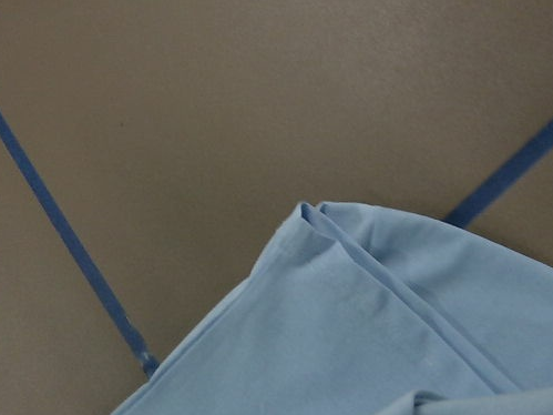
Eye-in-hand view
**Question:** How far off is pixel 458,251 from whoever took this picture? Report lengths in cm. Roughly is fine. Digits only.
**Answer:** 23

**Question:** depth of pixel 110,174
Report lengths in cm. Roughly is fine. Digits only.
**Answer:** 33

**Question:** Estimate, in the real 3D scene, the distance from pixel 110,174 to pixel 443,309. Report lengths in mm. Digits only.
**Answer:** 220

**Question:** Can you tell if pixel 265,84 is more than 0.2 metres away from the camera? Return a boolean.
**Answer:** true

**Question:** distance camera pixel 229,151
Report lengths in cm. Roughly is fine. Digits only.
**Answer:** 30

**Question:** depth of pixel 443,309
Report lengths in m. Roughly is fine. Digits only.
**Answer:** 0.24

